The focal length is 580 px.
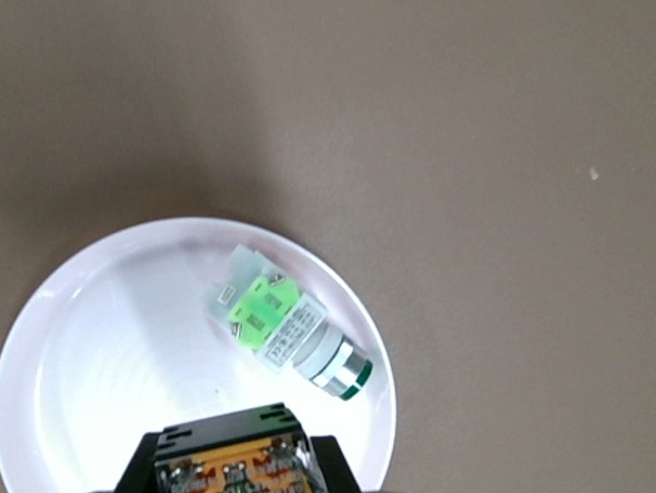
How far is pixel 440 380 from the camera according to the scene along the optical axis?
29.2 centimetres

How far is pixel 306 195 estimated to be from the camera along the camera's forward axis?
276 millimetres

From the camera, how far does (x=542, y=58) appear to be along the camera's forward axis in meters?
0.289

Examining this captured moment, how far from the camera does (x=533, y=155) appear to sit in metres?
0.291

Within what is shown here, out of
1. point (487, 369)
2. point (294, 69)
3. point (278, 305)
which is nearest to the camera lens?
point (278, 305)

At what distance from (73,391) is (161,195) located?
0.102 metres

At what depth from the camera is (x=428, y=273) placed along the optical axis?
0.287 meters

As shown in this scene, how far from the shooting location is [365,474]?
0.276 metres

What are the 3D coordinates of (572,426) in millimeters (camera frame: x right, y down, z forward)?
(125, 93, 304)

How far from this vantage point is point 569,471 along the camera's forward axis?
305mm

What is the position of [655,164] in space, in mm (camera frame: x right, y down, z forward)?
(163, -41, 301)

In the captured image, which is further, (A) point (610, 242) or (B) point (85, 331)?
(A) point (610, 242)

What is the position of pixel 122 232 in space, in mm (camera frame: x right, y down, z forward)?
(-92, -6, 250)

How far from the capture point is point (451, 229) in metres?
0.288

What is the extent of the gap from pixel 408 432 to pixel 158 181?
0.175 meters

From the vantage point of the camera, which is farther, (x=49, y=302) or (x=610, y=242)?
(x=610, y=242)

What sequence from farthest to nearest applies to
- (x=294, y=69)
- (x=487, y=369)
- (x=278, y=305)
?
1. (x=487, y=369)
2. (x=294, y=69)
3. (x=278, y=305)

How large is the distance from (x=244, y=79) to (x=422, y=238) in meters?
0.115

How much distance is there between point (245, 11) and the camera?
26.7cm

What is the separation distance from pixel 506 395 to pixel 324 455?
0.594ft

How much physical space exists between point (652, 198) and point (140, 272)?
25.6 cm

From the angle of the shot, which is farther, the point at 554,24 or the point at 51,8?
the point at 554,24

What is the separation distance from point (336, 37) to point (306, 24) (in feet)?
0.050
